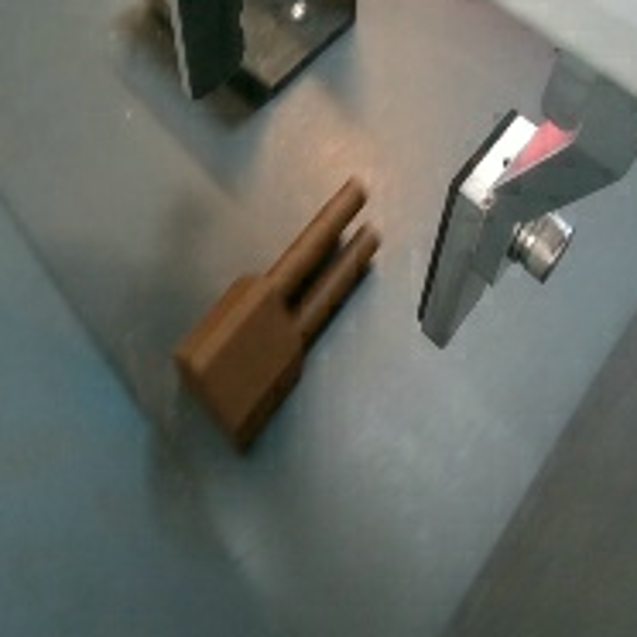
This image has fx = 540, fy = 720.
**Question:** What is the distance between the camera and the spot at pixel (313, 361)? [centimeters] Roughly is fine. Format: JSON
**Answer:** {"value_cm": 25}

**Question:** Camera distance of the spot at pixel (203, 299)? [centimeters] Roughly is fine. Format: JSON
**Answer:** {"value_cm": 26}

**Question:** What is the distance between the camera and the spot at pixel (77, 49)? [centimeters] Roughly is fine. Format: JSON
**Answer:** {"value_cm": 33}

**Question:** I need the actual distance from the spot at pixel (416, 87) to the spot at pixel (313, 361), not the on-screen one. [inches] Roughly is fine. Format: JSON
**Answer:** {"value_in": 6}

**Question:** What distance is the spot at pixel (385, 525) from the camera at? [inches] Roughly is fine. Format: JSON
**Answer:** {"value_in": 9}

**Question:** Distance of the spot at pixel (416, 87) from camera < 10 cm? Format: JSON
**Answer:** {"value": false}

